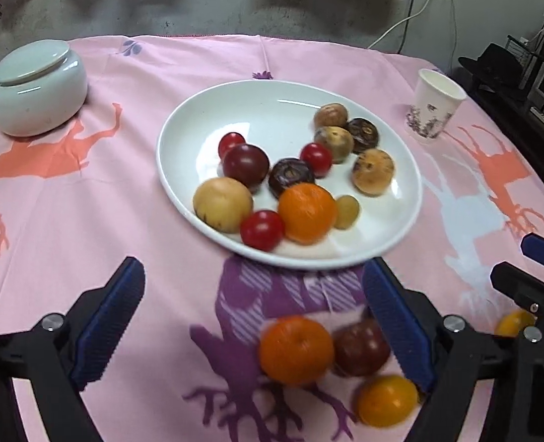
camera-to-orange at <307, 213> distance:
22.4 centimeters
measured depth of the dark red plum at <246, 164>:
24.5 centimeters
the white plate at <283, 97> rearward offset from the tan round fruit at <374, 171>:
7.5 centimeters
